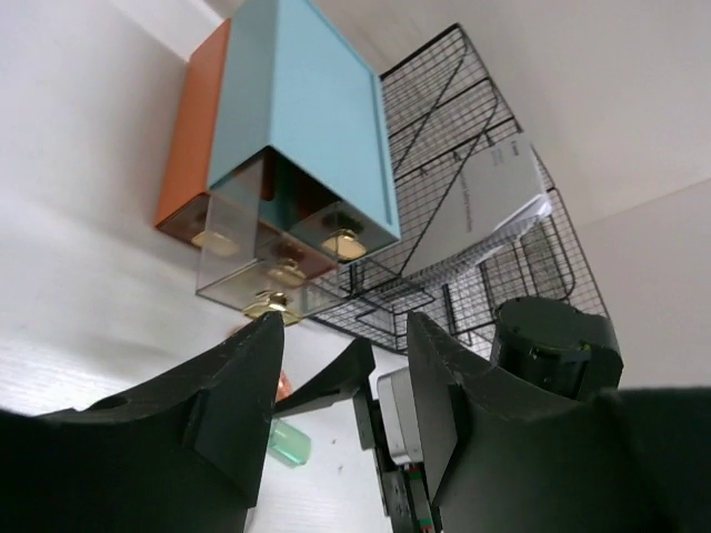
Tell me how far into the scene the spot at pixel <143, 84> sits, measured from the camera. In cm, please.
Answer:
41.1 cm
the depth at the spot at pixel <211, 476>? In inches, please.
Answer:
3.2 in
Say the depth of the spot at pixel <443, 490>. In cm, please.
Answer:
8.9 cm
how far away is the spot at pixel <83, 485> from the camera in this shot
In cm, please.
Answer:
5.0 cm
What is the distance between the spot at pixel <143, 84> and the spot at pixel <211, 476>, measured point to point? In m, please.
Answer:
0.432 m
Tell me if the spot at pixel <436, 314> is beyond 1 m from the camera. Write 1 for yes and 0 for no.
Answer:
0
